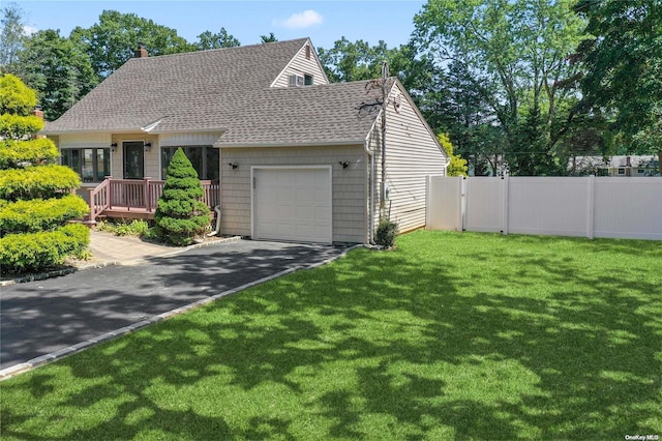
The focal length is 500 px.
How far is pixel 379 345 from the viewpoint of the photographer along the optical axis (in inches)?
222

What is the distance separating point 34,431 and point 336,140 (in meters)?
9.87

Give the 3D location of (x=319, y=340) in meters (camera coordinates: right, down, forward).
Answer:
(-0.14, 1.38, 5.81)

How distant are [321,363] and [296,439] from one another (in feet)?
4.69

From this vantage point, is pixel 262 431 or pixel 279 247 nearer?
pixel 262 431

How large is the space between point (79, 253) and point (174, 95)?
10.6m

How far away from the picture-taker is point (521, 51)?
33.8 metres

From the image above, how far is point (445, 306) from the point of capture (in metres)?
7.24

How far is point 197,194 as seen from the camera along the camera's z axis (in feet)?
43.0

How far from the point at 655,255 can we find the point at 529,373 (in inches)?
340

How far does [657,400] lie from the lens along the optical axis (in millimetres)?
4246

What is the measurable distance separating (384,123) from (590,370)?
9.44 m

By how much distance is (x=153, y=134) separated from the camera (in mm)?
16984

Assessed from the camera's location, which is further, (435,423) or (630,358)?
(630,358)

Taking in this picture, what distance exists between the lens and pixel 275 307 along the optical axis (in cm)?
715

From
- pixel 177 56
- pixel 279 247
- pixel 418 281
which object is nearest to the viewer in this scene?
pixel 418 281

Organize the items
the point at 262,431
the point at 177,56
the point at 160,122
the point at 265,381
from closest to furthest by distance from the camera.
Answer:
the point at 262,431 → the point at 265,381 → the point at 160,122 → the point at 177,56

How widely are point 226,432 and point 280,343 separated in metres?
1.93

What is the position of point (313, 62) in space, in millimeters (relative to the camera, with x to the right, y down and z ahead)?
(-707, -6538, 20812)

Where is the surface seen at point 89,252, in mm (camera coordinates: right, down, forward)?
(-5246, 685, 10906)

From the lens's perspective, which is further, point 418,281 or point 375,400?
point 418,281

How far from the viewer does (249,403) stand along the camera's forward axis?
13.9 ft

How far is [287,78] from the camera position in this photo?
18.6 meters
